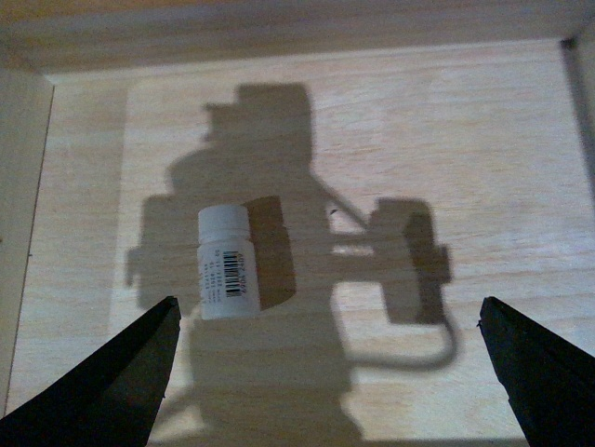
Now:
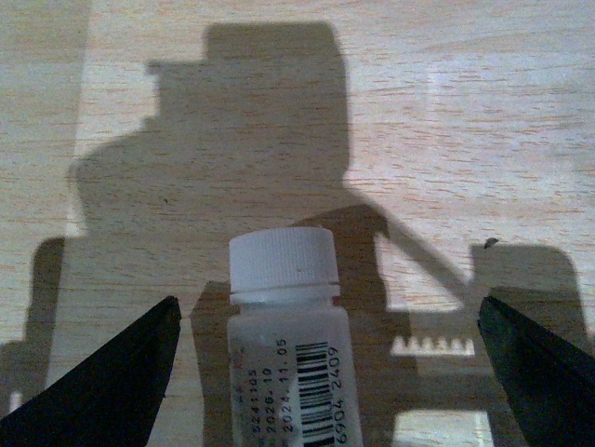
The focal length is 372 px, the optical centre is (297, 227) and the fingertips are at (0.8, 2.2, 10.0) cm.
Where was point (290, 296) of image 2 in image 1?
[222, 234]
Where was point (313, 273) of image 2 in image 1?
[232, 224]
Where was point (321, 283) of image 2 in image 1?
[236, 228]
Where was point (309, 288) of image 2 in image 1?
[230, 230]
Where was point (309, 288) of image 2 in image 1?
[230, 230]
